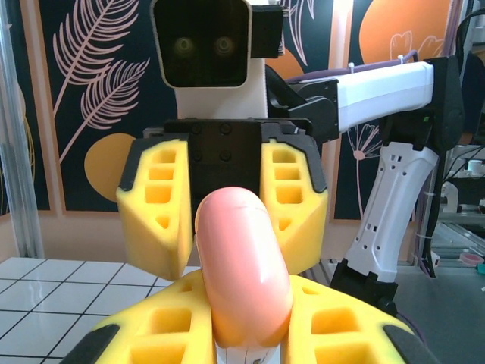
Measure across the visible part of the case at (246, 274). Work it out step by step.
Real span ≈ 2.0 cm
Endpoints: (204, 283), (286, 266)
Apparent span = √((286 - 204)² + (283 - 266)²) = 84 px
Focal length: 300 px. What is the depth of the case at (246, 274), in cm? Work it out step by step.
Distance = focal length × real span / apparent span = 300 × 2.0 / 84 = 7.1 cm
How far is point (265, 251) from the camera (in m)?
0.071
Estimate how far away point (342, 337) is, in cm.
5.8
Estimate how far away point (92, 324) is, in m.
0.527
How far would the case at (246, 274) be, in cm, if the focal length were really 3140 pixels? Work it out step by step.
Distance = focal length × real span / apparent span = 3140 × 2.0 / 84 = 74.8 cm
